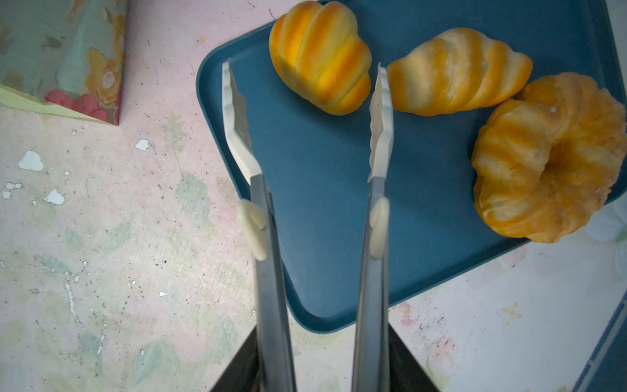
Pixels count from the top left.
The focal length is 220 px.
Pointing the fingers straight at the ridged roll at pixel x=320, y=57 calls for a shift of 4 mm to the right and 105 mm up.
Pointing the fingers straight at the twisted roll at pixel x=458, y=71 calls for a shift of 113 mm to the right and 98 mm up.
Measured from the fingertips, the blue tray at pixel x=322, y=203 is 134 mm away.
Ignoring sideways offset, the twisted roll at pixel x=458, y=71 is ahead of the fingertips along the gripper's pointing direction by 139 mm.
